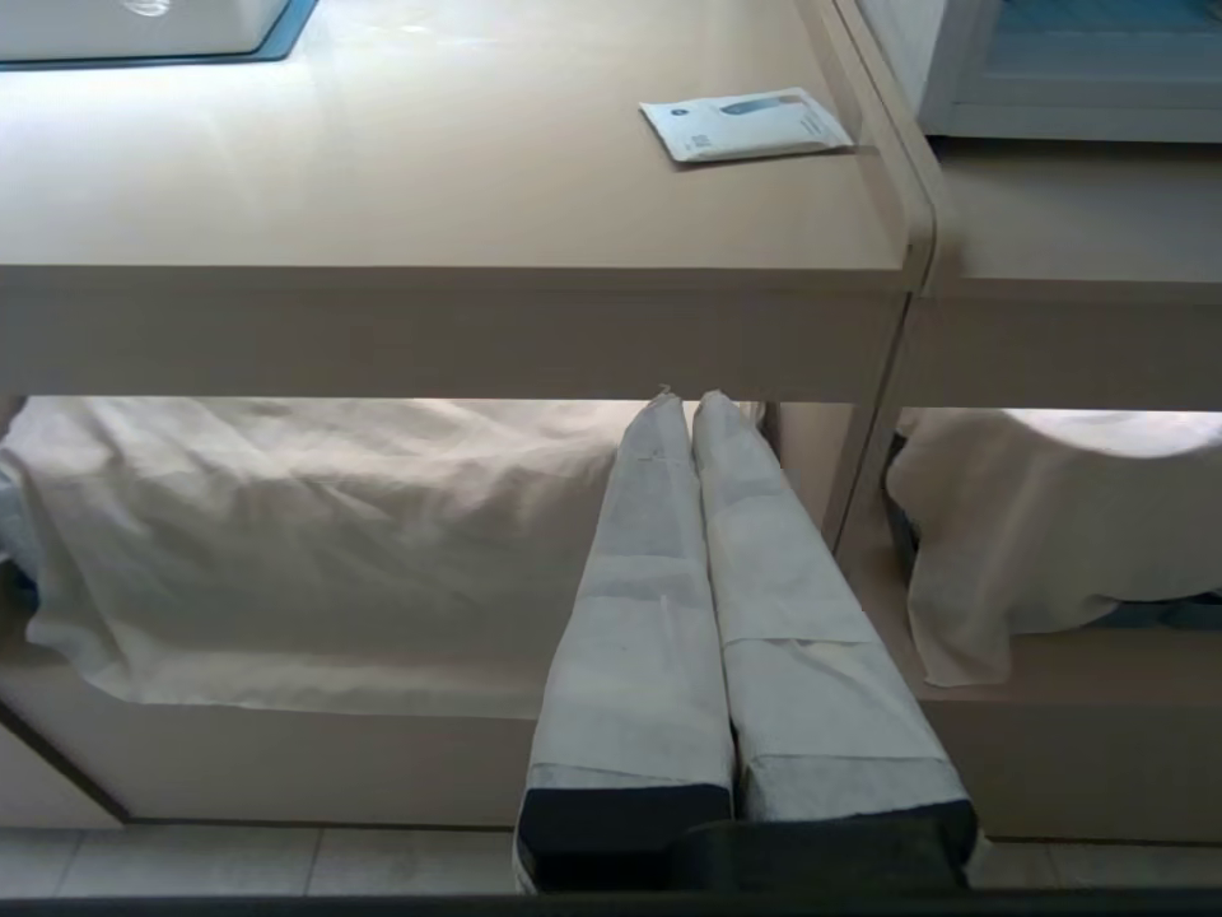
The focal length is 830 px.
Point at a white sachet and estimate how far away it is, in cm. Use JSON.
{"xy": [755, 125], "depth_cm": 55.4}
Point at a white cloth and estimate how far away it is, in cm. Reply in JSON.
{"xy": [1083, 511], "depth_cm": 73.9}
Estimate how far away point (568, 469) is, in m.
0.750
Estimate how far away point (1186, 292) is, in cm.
44.8
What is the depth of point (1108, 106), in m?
0.508
